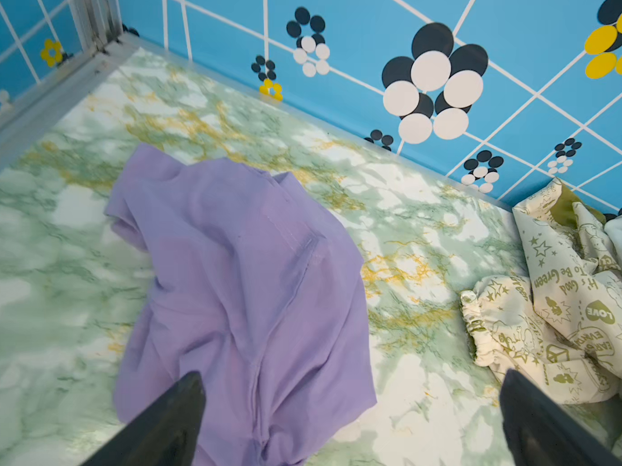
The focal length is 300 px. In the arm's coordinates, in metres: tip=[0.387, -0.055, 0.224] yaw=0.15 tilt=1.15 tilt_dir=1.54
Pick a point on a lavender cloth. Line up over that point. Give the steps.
Lavender cloth: pixel (255, 315)
Going straight down, the gripper lands at: (252, 433)
Error right in the picture ≈ -0.017 m
Error up in the picture ≈ 0.069 m
Picture right, in the arm's axes = (cos(yaw), sin(yaw)) = (cos(0.15), sin(0.15)) = (0.989, 0.149)
Picture up, in the arm's axes = (-sin(yaw), cos(yaw)) = (-0.149, 0.989)
Move = error right × picture right + error up × picture up = -0.017 × (0.989, 0.149) + 0.069 × (-0.149, 0.989) = (-0.027, 0.066) m
Target = tip + move = (0.387, -0.055) + (-0.027, 0.066) = (0.360, 0.011) m
Distance to move = √((-0.027)² + 0.066²) = 0.071 m
Lined up before moving (within 0.02 m)? 0.071 ≥ 0.02, so no
